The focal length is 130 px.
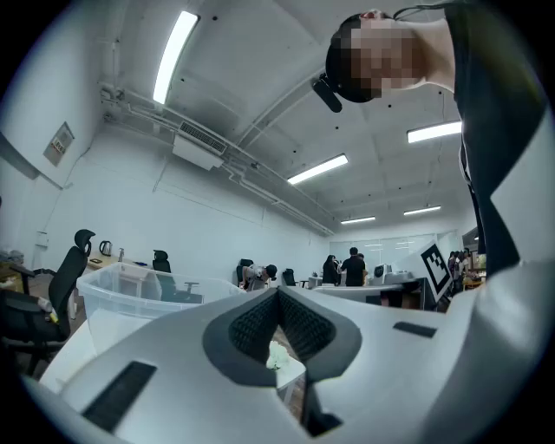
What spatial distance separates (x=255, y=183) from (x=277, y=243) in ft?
5.87

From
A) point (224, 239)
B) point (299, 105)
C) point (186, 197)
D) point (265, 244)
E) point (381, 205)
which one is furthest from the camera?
point (381, 205)

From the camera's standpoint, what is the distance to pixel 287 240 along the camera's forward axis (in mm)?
4102

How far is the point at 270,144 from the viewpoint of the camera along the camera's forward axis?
2.62 metres

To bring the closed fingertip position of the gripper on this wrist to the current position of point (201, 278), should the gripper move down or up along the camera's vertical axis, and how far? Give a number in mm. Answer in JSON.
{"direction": "down", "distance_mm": 282}

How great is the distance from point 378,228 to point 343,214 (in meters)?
1.55

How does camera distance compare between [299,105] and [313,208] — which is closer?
[299,105]

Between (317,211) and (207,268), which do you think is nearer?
(207,268)

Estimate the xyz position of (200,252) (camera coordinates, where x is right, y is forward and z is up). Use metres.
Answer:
(-1.515, 2.348, -0.610)

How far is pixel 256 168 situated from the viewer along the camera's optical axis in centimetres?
225.0

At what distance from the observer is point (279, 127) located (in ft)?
7.16

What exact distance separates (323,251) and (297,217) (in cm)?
251.7

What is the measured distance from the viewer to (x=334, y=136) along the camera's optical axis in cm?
222.9

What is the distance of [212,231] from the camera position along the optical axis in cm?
257.5

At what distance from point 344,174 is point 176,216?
415.1 cm

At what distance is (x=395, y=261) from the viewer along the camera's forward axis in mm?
3670

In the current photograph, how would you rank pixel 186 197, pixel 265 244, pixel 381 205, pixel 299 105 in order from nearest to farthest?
pixel 299 105, pixel 186 197, pixel 265 244, pixel 381 205

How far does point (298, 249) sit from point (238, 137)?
146.95 inches

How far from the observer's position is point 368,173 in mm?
3028

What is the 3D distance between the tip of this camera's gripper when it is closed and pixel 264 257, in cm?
341.0

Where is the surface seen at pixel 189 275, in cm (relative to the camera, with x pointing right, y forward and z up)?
(-166.9, 212.1, -101.6)

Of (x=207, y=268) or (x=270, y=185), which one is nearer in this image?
(x=207, y=268)

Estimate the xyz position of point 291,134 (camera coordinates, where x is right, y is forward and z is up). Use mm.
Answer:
(295, 2344, 1763)

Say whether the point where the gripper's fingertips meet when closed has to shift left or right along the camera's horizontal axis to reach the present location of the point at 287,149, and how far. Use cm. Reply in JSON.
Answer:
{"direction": "right", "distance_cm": 22.5}

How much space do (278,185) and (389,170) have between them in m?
3.10

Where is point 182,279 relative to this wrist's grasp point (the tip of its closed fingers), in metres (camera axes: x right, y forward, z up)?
(-0.535, 0.491, -0.268)

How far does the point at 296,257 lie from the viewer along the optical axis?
426.9 cm
